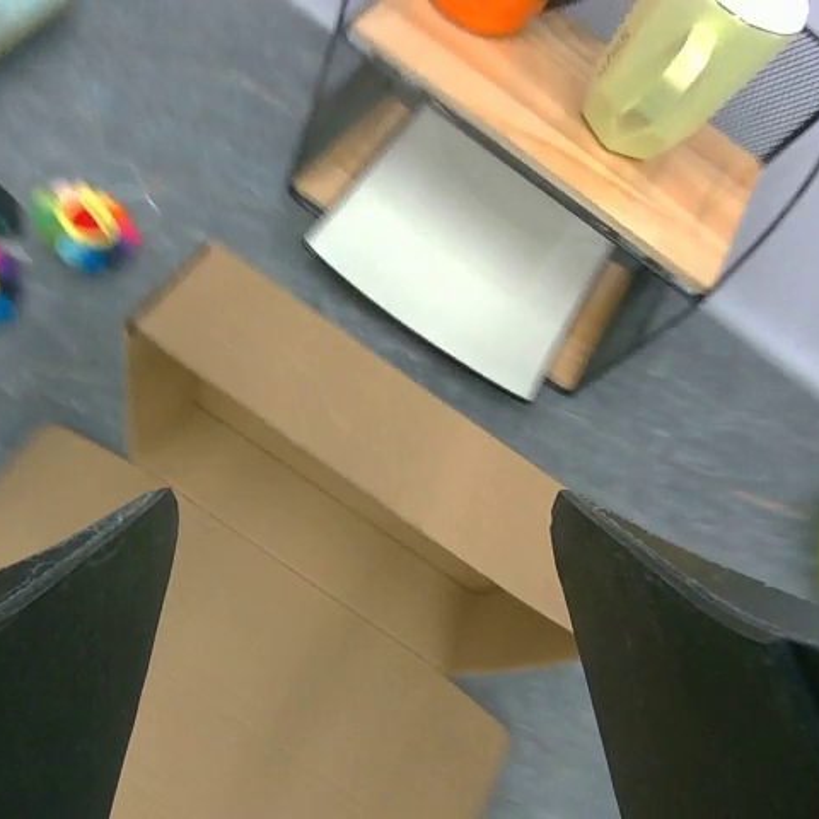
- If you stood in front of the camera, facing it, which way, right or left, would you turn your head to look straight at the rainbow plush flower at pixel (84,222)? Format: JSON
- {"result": "right"}
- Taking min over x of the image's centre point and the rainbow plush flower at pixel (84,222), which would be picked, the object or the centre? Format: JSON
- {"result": "the object"}
